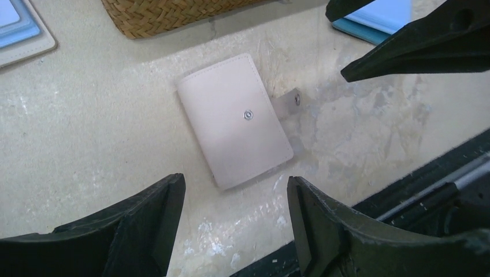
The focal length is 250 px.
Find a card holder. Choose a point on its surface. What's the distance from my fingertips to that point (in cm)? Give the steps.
Where the fingertips would meet: pixel (235, 181), depth ≈ 14.8 cm
Card holder: pixel (244, 142), depth ≈ 22.0 cm
Forward = object depth - fingertip depth = 22.0 - 14.8 = 7.2 cm
Right of the fingertips ≈ 0.4 cm
Down from the fingertips ≈ -2.2 cm
Straight-line distance = sqrt(forward^2 + right^2 + down^2) = sqrt(7.2^2 + 0.4^2 + (-2.2)^2) = 7.5 cm
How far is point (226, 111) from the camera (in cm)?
21.8
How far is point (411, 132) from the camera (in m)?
0.306
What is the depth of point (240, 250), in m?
0.238
